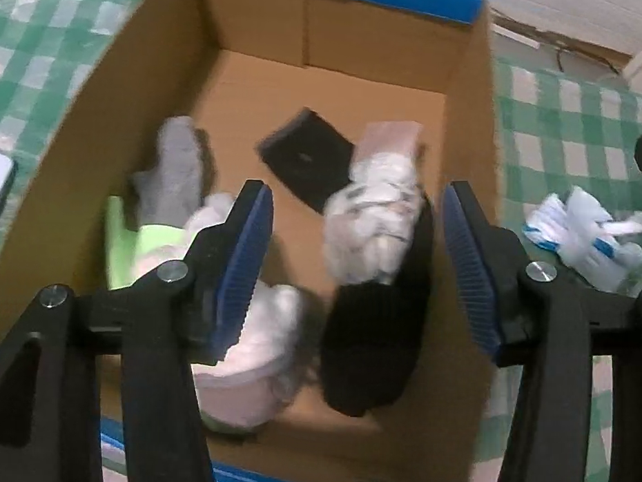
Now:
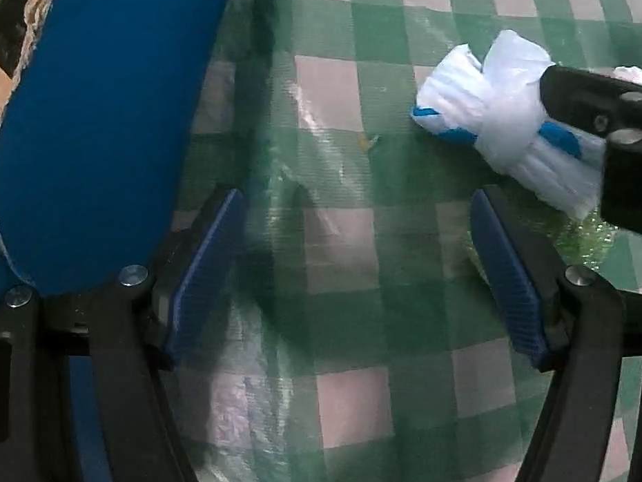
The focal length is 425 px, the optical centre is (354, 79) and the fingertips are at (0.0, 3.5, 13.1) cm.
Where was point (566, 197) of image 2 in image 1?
[602, 280]
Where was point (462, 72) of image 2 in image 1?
[554, 208]
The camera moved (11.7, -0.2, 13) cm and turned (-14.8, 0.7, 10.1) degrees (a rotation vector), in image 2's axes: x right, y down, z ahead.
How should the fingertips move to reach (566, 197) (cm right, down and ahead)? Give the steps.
Same point in image 1: (602, 280)
Lens distortion: too large to triangulate
Depth by eye ~ 16.1 cm
Right of the camera ~ 9.1 cm
Down from the camera ~ 5.1 cm
Offset = (right, down, depth) - fingertips = (9.1, 5.1, 16.1) - (0.0, 3.5, 13.1) = (9.1, 1.6, 3.0) cm
Between the fingers? no
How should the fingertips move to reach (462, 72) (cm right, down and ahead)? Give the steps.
Same point in image 1: (554, 208)
Lens distortion: too large to triangulate
Depth by eye ~ 18.0 cm
Right of the camera = (x - centre x) * depth / focal length = (462 - 354) * 18.0 / 425 = 4.6 cm
Down from the camera = (y - centre y) * depth / focal length = (72 - 79) * 18.0 / 425 = -0.3 cm
Offset = (right, down, depth) - fingertips = (4.6, -0.3, 18.0) - (0.0, 3.5, 13.1) = (4.6, -3.8, 4.9) cm
Between the fingers? no
